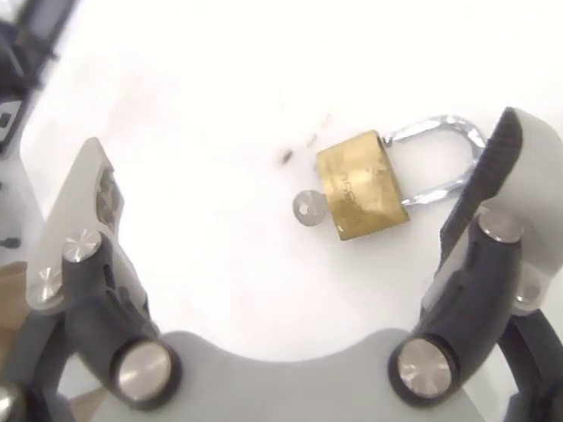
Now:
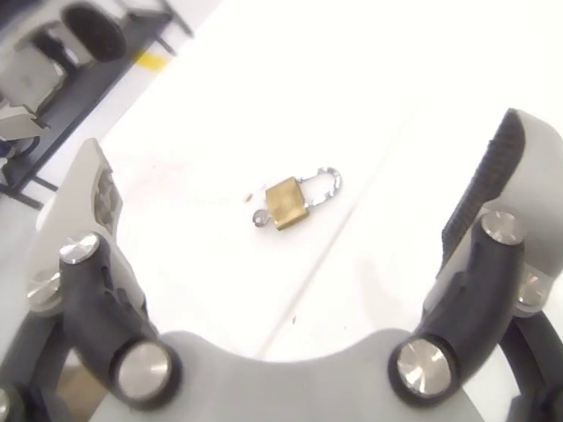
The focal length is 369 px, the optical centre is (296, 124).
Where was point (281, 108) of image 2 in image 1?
out of view
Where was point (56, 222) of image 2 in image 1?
on the gripper
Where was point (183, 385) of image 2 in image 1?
on the gripper
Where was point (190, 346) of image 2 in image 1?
on the gripper
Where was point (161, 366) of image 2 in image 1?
on the gripper
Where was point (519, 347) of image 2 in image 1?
on the gripper
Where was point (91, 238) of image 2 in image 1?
on the gripper
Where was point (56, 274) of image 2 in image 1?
on the gripper
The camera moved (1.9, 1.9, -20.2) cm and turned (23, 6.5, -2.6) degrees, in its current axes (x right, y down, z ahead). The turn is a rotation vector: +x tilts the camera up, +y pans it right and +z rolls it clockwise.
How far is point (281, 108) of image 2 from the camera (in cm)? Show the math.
Match in image 1: out of view, so can't triangulate
Depth ~ 46.2 cm
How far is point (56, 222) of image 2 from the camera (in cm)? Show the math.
Match in image 1: it moves with the camera, so can't triangulate
Depth ~ 9.0 cm
